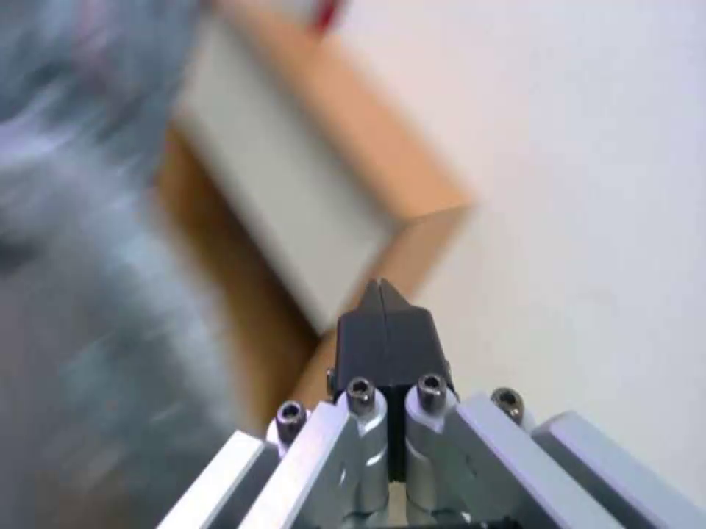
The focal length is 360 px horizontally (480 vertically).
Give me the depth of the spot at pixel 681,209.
54.3 centimeters
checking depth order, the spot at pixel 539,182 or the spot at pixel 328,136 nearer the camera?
the spot at pixel 328,136
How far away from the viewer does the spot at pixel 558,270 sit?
64.2 centimeters
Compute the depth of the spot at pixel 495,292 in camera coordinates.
70.6 centimeters
